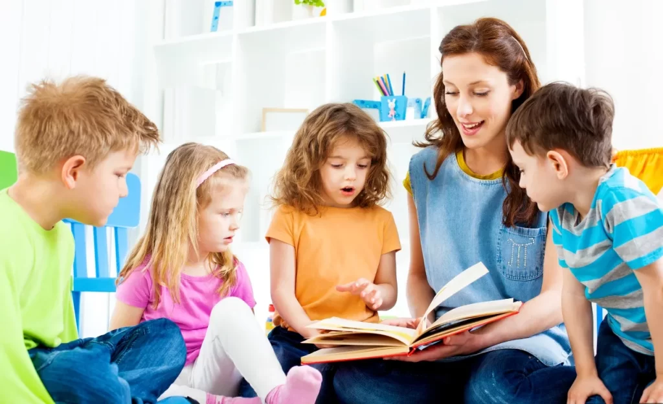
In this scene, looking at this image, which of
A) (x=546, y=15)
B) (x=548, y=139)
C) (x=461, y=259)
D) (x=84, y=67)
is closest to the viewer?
(x=548, y=139)

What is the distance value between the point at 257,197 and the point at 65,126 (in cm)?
150

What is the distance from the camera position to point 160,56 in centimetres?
263

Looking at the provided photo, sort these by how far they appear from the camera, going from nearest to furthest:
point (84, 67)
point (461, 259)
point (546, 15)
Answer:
1. point (461, 259)
2. point (546, 15)
3. point (84, 67)

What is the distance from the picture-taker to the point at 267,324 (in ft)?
6.94

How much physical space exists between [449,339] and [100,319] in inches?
73.1

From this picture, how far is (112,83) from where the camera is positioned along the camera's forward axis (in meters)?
2.53

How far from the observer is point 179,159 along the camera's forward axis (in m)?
1.48

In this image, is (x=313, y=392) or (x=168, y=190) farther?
(x=168, y=190)

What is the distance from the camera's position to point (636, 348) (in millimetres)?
1000

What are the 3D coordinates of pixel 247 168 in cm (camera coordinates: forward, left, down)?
(157, 21, -8)

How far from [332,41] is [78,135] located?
1.41 m

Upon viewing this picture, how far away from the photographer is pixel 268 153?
2.49 m

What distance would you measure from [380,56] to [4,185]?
56.6 inches

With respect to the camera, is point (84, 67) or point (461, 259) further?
point (84, 67)

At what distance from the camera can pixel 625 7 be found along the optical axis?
210 centimetres

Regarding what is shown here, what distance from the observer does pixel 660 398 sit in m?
0.86

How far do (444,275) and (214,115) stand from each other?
1.55 meters

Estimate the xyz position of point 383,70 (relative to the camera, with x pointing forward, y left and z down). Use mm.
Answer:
(2434, -201, -506)

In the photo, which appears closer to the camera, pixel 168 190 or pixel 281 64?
pixel 168 190

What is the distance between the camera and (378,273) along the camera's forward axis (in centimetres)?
154

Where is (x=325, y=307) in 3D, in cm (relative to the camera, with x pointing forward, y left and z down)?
(143, 1, 24)

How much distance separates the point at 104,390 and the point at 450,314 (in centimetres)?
53
